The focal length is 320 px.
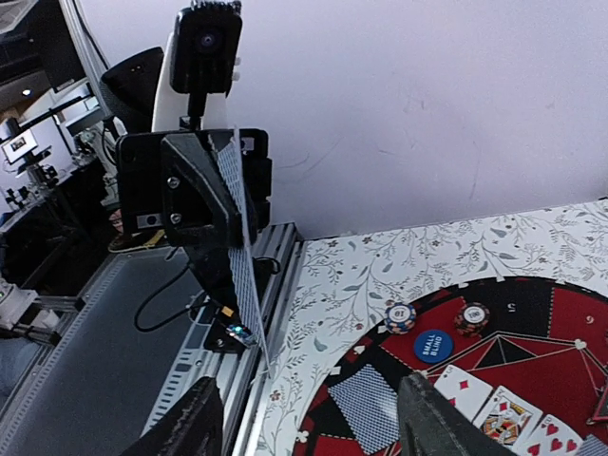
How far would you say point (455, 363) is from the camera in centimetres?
32.9

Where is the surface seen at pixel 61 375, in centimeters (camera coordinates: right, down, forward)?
(-48.6, 29.8, 46.9)

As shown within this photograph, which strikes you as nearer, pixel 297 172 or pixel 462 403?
pixel 462 403

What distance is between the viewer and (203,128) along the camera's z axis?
189 millimetres

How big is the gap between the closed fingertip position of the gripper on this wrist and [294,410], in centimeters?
30.1

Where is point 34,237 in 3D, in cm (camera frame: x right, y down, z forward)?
(-274.9, 12.1, 249.0)

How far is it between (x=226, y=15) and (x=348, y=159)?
45.4cm

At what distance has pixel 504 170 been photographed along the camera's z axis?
52.6cm

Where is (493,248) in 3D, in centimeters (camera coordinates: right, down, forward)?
(29.9, 3.6, 45.7)

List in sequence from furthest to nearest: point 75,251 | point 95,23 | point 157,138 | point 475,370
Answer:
point 75,251 → point 95,23 → point 475,370 → point 157,138

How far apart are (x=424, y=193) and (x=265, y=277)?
1.096ft

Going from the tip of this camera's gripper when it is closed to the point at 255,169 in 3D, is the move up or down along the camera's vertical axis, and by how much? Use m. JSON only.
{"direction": "up", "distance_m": 0.091}

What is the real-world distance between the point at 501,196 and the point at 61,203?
3.628 metres

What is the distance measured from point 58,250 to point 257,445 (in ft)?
11.178

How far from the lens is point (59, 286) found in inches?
90.45

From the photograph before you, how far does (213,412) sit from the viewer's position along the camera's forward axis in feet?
0.235

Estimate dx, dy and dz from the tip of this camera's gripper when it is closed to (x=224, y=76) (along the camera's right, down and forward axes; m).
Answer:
(-0.047, -0.137, 0.074)

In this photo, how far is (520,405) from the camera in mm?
255

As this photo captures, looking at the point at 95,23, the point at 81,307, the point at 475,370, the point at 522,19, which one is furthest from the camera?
the point at 81,307

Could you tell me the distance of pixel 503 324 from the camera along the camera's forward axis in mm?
345

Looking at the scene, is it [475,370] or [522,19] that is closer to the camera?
[475,370]

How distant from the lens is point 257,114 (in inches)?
22.19

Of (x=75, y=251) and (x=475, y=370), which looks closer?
(x=475, y=370)

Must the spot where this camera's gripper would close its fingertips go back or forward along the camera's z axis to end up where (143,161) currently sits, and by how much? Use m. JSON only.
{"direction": "forward", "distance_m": 0.079}

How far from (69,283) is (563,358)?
3.172m

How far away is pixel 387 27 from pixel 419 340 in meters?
0.460

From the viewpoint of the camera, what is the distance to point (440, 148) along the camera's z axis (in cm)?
53.4
